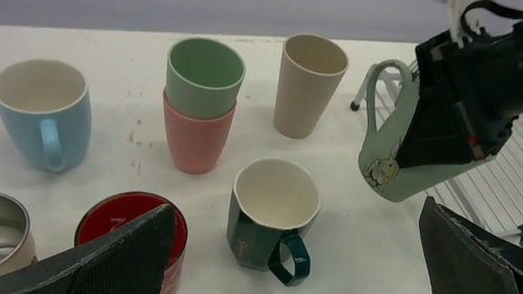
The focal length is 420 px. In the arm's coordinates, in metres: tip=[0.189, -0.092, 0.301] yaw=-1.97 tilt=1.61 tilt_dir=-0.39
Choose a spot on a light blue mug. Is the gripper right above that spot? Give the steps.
Light blue mug: pixel (40, 94)
Going straight down, the gripper lands: below the image
Offset right in the image ≈ -0.234 m
Offset up in the image ≈ 0.268 m
Image right, in the arm's axes = (cos(yaw), sin(yaw)) = (cos(-1.97), sin(-1.97)) = (-0.389, -0.921)
Image up, in the arm's axes = (-sin(yaw), cos(yaw)) = (0.921, -0.389)
Move = offset right × image right + offset up × image up = -0.234 × (-0.389, -0.921) + 0.268 × (0.921, -0.389) = (0.338, 0.111) m
Target = tip + move = (0.189, -0.092) + (0.338, 0.111) = (0.527, 0.019) m
Distance to move = √(0.338² + 0.111²) = 0.356 m
Lined up (within 0.02 m)? 0.356 ≥ 0.02, so no
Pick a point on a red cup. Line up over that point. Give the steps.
Red cup: pixel (120, 208)
Going straight down, the gripper lands: below the image
Offset right in the image ≈ -0.118 m
Offset up in the image ≈ 0.146 m
Image right, in the arm's axes = (cos(yaw), sin(yaw)) = (cos(-1.97), sin(-1.97)) = (-0.389, -0.921)
Image up, in the arm's axes = (-sin(yaw), cos(yaw)) = (0.921, -0.389)
Move = offset right × image right + offset up × image up = -0.118 × (-0.389, -0.921) + 0.146 × (0.921, -0.389) = (0.180, 0.052) m
Target = tip + move = (0.189, -0.092) + (0.180, 0.052) = (0.369, -0.040) m
Distance to move = √(0.180² + 0.052²) = 0.187 m
Lined up already (within 0.02 m)? 0.187 ≥ 0.02, so no
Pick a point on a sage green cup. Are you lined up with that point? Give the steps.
Sage green cup: pixel (205, 70)
Going straight down, the gripper lands: below the image
Offset right in the image ≈ -0.076 m
Offset up in the image ≈ 0.306 m
Image right, in the arm's axes = (cos(yaw), sin(yaw)) = (cos(-1.97), sin(-1.97)) = (-0.389, -0.921)
Image up, in the arm's axes = (-sin(yaw), cos(yaw)) = (0.921, -0.389)
Move = offset right × image right + offset up × image up = -0.076 × (-0.389, -0.921) + 0.306 × (0.921, -0.389) = (0.311, -0.049) m
Target = tip + move = (0.189, -0.092) + (0.311, -0.049) = (0.500, -0.141) m
Distance to move = √(0.311² + (-0.049)²) = 0.315 m
Lined up (within 0.02 m)? 0.315 ≥ 0.02, so no
